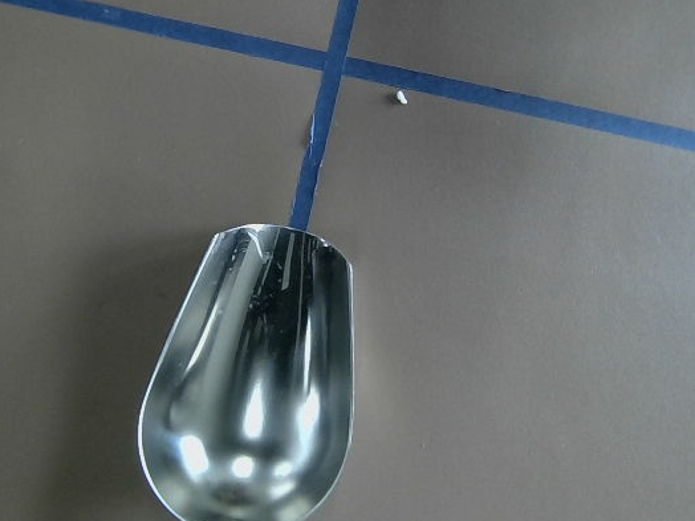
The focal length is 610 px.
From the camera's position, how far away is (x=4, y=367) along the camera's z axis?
31.8cm

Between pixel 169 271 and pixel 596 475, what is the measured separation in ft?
0.821

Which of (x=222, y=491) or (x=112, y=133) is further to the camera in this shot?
(x=112, y=133)

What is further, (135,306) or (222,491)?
(135,306)

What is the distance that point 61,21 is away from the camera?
321 millimetres

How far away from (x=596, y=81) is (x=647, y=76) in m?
0.027

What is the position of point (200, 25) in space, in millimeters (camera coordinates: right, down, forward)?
(-77, -124, 323)

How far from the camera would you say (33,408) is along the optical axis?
12.53 inches

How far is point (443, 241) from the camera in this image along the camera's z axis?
1.069 ft

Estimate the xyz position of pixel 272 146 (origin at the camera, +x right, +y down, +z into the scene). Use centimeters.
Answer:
(-4.0, -6.0, 32.4)

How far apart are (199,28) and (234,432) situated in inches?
8.25

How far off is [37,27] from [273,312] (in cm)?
19.7

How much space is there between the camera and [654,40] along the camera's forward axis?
0.330 meters

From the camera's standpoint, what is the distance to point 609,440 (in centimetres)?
32.7

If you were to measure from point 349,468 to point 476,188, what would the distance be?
0.163 m

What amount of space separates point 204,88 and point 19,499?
23.9 centimetres

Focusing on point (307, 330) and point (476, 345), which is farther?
point (476, 345)

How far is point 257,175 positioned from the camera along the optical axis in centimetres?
32.3

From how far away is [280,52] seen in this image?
0.324 meters

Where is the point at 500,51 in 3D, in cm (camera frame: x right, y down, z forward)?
(8.0, -11.0, 32.8)

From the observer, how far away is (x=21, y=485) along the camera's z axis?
0.317 m
